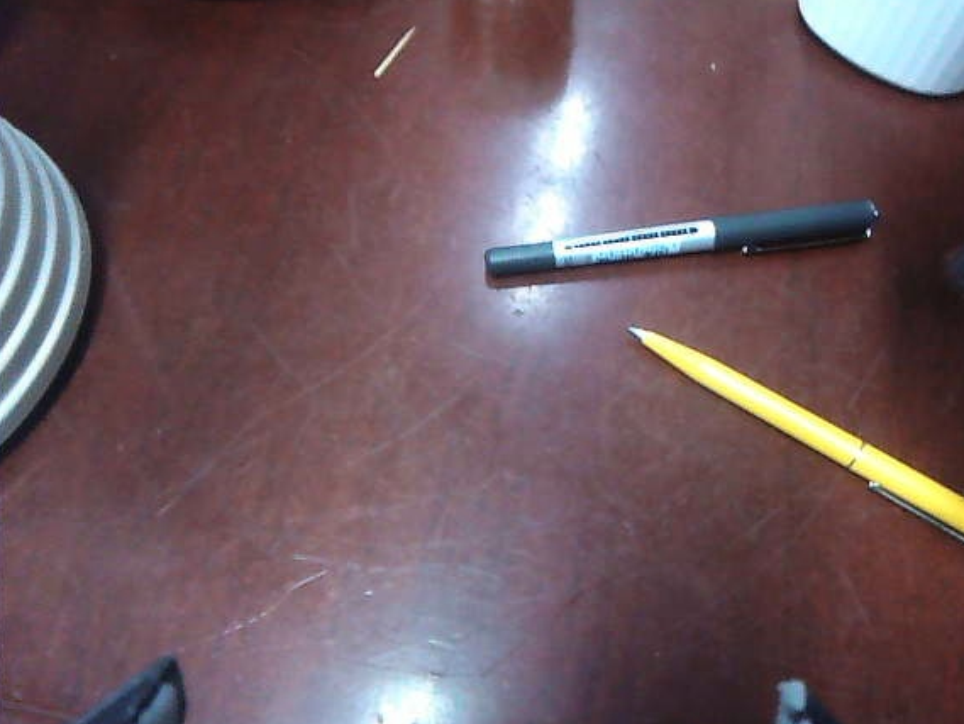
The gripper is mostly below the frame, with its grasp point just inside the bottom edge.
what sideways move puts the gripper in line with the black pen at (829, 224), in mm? Right: 102mm.
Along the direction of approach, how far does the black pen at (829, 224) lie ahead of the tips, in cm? About 19.3cm.
